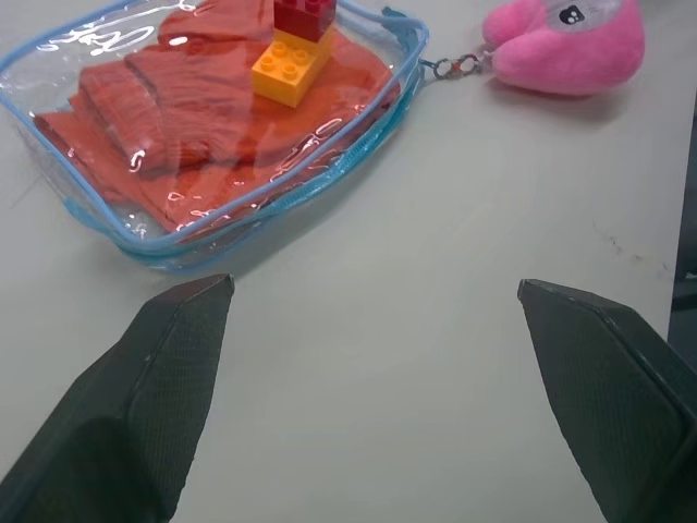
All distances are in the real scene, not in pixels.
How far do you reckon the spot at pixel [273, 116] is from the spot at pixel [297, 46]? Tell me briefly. About 0.046 m.
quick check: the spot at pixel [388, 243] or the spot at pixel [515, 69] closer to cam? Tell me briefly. That would be the spot at pixel [388, 243].
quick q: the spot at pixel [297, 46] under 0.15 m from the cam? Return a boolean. False
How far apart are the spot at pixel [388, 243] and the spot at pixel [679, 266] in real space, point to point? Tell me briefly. approx 0.166 m
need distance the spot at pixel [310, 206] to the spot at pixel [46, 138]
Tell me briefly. About 0.150 m, straight-line.
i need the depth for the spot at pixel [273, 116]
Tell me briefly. Looks like 0.254 m.
